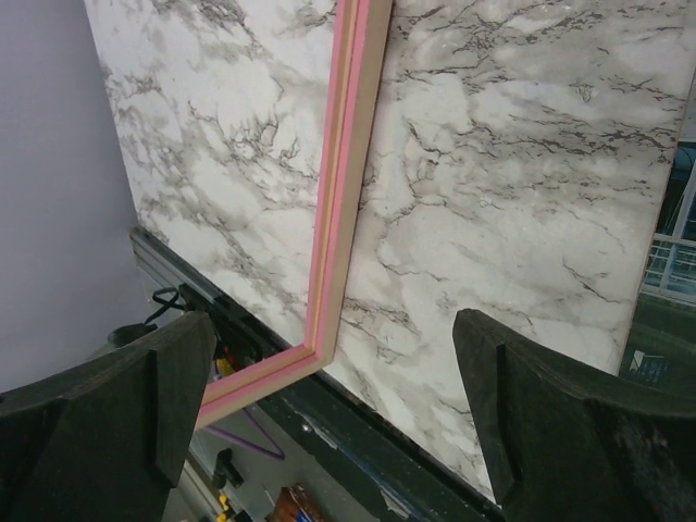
### Pixel x=612, y=358 vs pixel x=333, y=197: is the first one nearer the camera? (Y/N)
Y.

### How far is pixel x=30, y=359 from pixel x=282, y=188?
roughly 24.7 in

### Estimate the camera's range to pixel x=370, y=293.
Estimated at 12.6 in.

### Which of pixel x=30, y=359 and pixel x=282, y=188 is at the greater distance from the camera?
I think pixel x=30, y=359.

### What's the camera depth reading for pixel x=550, y=293?
8.5 in, roughly.

